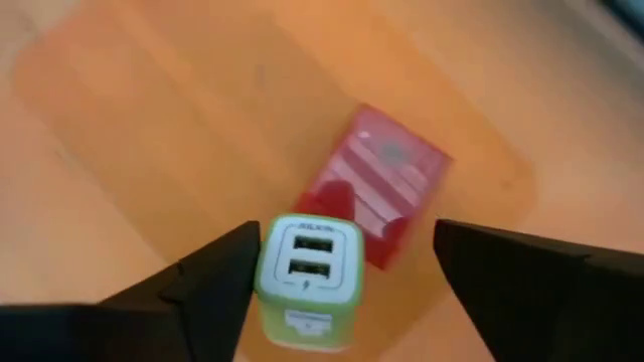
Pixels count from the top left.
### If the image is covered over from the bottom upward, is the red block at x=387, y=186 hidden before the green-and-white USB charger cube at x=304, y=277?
No

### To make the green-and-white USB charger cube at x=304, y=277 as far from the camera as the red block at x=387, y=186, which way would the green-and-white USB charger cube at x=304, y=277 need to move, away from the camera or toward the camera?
Away from the camera

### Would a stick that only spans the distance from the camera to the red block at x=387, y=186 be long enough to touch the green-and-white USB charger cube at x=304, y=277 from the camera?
Yes

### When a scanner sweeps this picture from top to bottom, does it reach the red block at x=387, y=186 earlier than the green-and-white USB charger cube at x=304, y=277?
Yes

